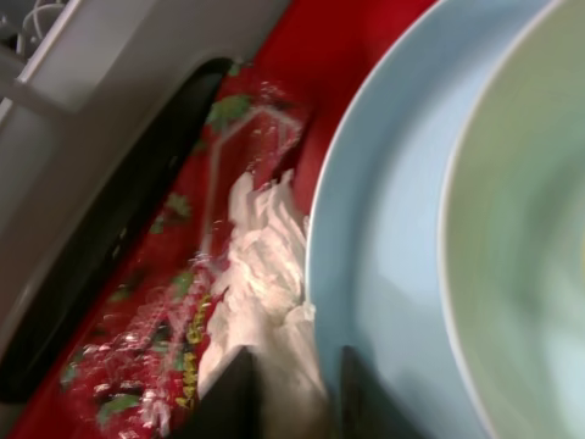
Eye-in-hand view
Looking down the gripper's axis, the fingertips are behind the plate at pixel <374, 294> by 2cm.
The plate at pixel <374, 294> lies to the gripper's right.
